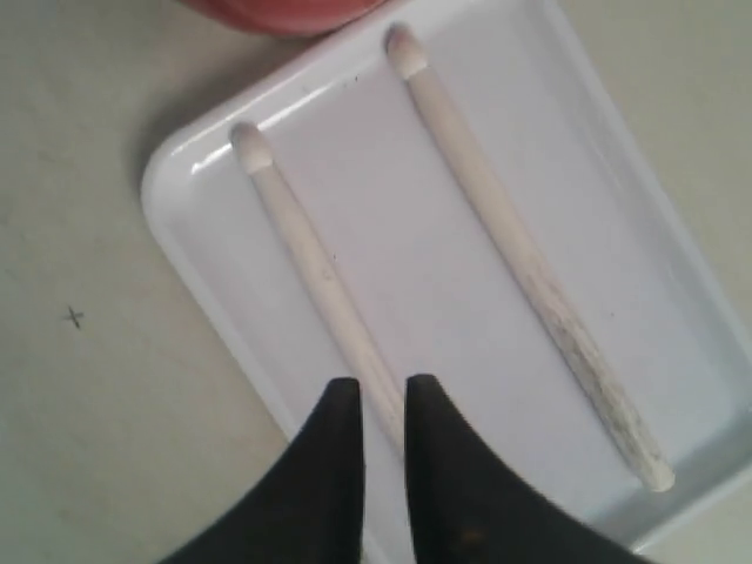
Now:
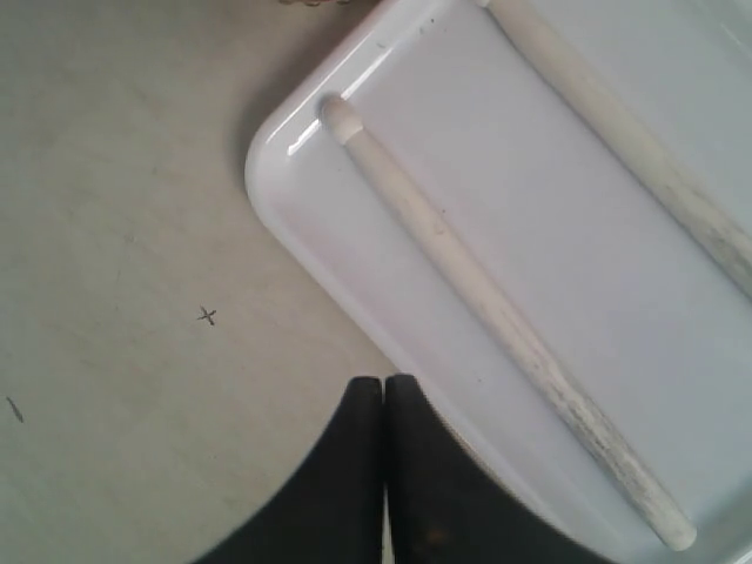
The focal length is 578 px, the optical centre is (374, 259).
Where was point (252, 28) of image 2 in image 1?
[178, 40]
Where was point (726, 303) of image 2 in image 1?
[565, 385]
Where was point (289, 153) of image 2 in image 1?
[193, 171]
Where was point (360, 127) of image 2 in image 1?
[269, 161]
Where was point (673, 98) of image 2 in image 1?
[552, 197]
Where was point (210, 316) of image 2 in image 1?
[77, 318]
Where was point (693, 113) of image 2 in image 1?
[566, 214]
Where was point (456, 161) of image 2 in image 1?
[355, 213]
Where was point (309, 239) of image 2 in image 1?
[198, 259]
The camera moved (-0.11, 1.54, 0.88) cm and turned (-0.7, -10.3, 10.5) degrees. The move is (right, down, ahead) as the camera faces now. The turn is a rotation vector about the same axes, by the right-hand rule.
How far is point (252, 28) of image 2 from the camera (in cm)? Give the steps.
In image 1: (178, 40)
Lens distortion: small
With the camera's turn undone = (178, 40) rotated by (0.7, 10.3, -10.5) degrees = (252, 71)
Disparity in y = 71 − 28 = 43 px
Pixels from centre = 71 − 259 = -188 px
Depth = (focal length × move down − pixels from centre × move ahead) ÷ disparity = (578 × 1.54 − (-188) × 0.88) ÷ 43 = (890.12 − (-165.44)) ÷ 43 = 1055.56 ÷ 43 = 24.5 cm
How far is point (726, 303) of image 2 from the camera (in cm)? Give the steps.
In image 1: (565, 385)
Lens distortion: small
With the camera's turn undone = (565, 385) rotated by (0.7, 10.3, -10.5) degrees = (709, 338)
Disparity in y = 338 − 303 = 35 px
Pixels from centre = 338 − 259 = 79 px
Depth = (focal length × move down − pixels from centre × move ahead) ÷ disparity = (578 × 1.54 − 79 × 0.88) ÷ 35 = (890.12 − 69.52) ÷ 35 = 820.6 ÷ 35 = 23.4 cm
